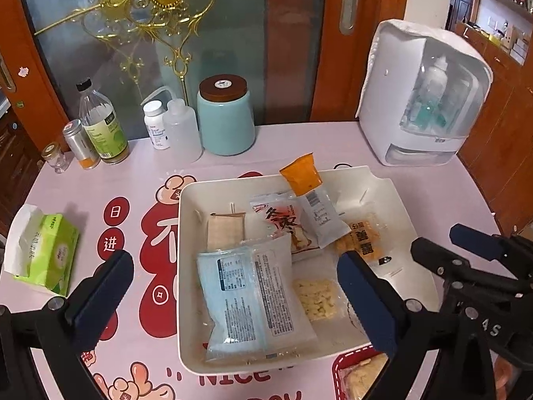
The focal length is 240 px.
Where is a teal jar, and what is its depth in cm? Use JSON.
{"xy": [226, 117], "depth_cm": 41.3}
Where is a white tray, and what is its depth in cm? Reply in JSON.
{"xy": [191, 315], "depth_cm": 25.2}
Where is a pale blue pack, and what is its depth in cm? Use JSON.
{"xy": [250, 303], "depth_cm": 25.7}
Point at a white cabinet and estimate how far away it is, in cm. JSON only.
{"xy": [428, 94], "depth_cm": 31.9}
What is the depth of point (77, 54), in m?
0.387
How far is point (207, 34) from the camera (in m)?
0.406
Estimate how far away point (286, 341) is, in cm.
22.2
